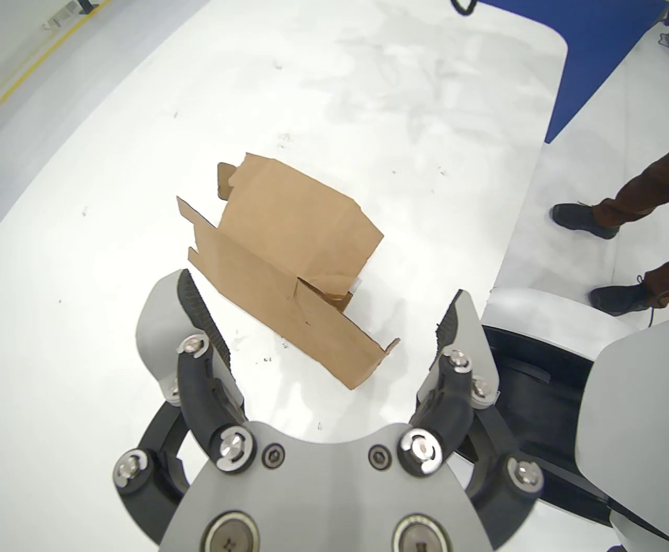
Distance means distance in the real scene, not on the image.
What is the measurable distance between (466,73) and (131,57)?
6.490 feet

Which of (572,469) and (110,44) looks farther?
(110,44)

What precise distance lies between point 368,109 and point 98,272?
37.8 centimetres

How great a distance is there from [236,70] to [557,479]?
37.06 inches

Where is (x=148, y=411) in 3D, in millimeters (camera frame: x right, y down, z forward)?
(-166, 123, 227)

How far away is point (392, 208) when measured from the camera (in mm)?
272

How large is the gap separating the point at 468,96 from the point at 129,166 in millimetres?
448

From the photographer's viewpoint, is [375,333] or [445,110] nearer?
[375,333]

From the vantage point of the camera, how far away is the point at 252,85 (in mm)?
338

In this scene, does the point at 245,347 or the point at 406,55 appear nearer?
the point at 245,347

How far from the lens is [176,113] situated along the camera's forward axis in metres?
0.33

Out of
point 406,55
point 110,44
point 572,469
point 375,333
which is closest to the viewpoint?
point 375,333

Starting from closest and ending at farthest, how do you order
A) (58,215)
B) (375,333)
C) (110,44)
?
(375,333)
(58,215)
(110,44)

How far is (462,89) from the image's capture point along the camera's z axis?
1.029 feet

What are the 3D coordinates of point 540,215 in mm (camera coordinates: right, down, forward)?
(822, -249, 910)

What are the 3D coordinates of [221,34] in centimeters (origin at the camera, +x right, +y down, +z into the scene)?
(-16.5, -40.0, 37.7)

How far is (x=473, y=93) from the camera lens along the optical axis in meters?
0.31

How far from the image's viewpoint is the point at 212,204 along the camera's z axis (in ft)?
0.94

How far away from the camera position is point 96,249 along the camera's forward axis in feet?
0.91

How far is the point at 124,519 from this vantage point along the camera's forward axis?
200mm

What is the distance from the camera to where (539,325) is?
522 mm

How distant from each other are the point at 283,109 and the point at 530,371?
75.0 cm

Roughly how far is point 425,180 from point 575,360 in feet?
1.82
